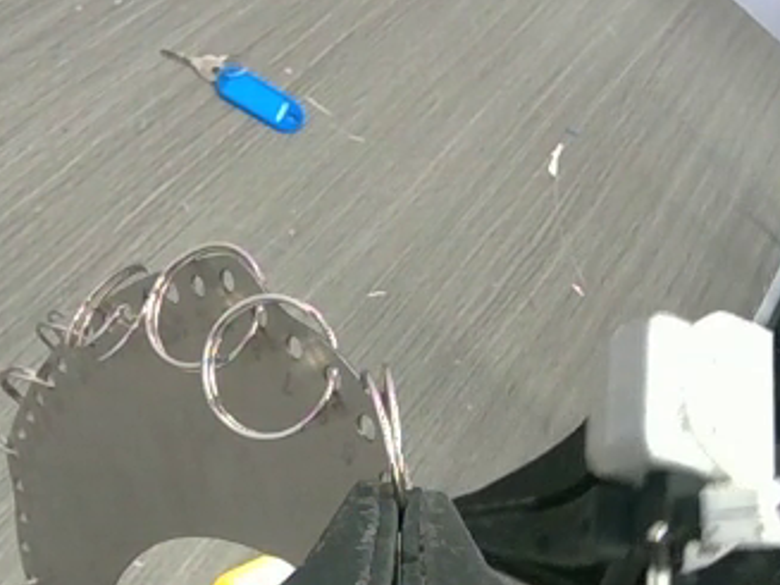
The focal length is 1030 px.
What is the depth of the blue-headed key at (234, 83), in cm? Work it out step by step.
Real size ≈ 6.6 cm
Edges: (188, 56), (301, 123)
Size in the image = √((301 - 188)² + (123 - 56)²) = 131 px
Depth = focal length · real size / size in the image = 1030 · 6.6 / 131 = 51.9 cm
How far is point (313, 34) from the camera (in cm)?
56.9
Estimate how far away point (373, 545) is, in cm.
11.4
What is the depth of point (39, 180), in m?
0.453
